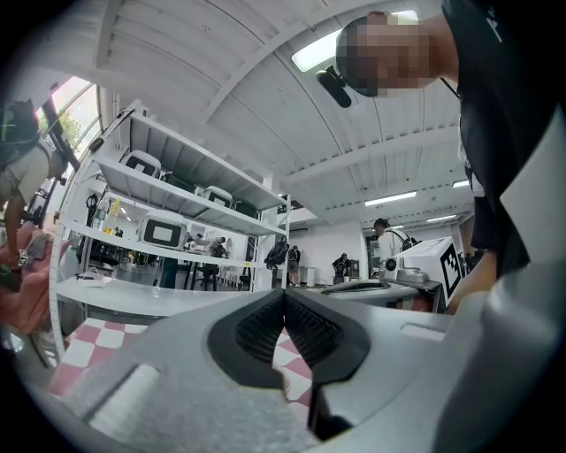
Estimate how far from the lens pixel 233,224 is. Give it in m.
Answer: Approx. 1.512 meters.
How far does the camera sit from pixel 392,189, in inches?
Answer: Approx. 115.5 inches.
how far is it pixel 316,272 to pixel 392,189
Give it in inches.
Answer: Approx. 152.5 inches.
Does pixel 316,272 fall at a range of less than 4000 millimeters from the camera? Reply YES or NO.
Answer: NO.
